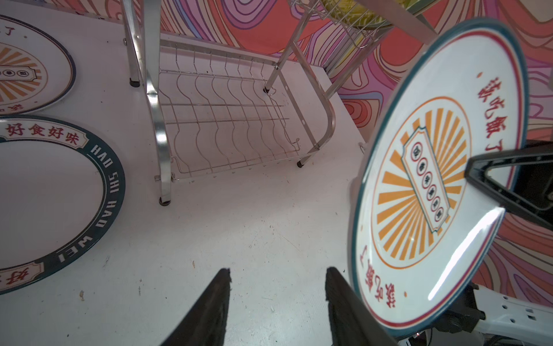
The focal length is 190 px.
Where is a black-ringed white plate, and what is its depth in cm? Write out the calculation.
Location: (62, 176)
Opposite edges: (62, 121), (62, 267)
Apparent span = 267 - 121 = 146 px
True span ≈ 18.3 cm
Distance = focal length * true span / apparent span = 190 * 18.3 / 146 = 23.8 cm
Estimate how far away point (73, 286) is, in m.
0.23
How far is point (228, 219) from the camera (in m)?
0.35
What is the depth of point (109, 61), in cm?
36.5
